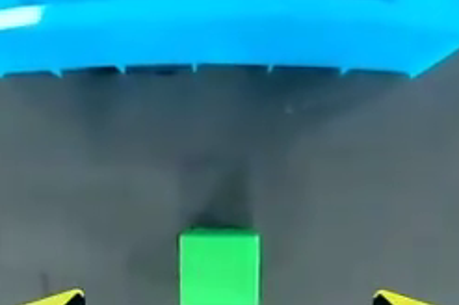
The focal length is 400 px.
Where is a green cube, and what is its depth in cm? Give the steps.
Pixel: (220, 259)
Edges: (181, 269), (259, 269)
Size in pixels = 259 - 181 = 78 px
Physical size ≈ 2.9 cm
Distance from the camera = focal length * physical size / size in pixels = 400 * 2.9 / 78 = 14.9 cm
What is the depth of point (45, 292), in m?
0.168
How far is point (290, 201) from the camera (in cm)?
17.4
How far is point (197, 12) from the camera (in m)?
0.110
